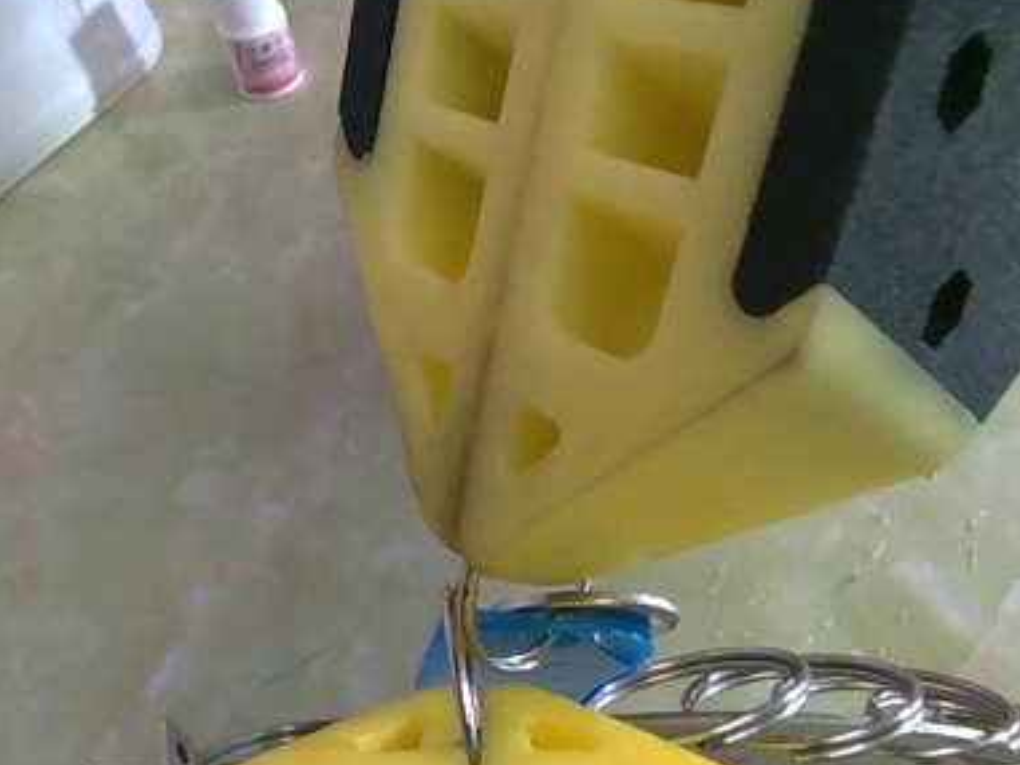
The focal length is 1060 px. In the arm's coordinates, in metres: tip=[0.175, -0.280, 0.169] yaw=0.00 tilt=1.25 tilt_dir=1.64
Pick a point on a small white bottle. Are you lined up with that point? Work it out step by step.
Small white bottle: at (255, 28)
Where the gripper would land if lowered vertically: (478, 675)
Offset right in the picture ~ -0.116 m
Offset up in the picture ~ 0.330 m
Picture right, in the arm's axes = (cos(yaw), sin(yaw)) = (cos(0.00), sin(0.00)) = (1.000, 0.000)
Picture up, in the arm's axes = (-sin(yaw), cos(yaw)) = (0.000, 1.000)
Move = offset right * picture right + offset up * picture up = -0.116 * (1.000, 0.000) + 0.330 * (0.000, 1.000) = (-0.116, 0.330) m
Target = tip + move = (0.175, -0.280) + (-0.116, 0.330) = (0.059, 0.050) m
Distance to move = sqrt((-0.116)**2 + 0.330**2) = 0.350 m
Lined up (within 0.02 m)? 0.350 >= 0.02, so no
